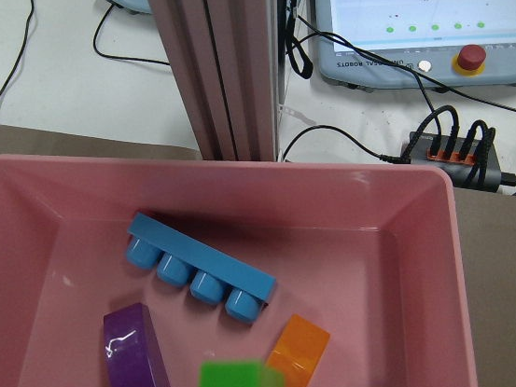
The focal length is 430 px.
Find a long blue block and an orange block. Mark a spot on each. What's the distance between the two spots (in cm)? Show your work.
Long blue block: at (181, 255), depth ≈ 34.2 cm
Orange block: at (300, 344), depth ≈ 31.1 cm
Gap in the image plane ≈ 10.9 cm
Depth gap = 34.2 - 31.1 = 3.1 cm
Straight-line distance = √(gap in the image plane² + depth gap²) = √(10.9² + 3.1²) = 11.3 cm
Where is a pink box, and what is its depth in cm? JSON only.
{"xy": [356, 241], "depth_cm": 36.5}
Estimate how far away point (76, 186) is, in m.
0.338
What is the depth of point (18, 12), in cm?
67.2
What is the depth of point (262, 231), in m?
0.376
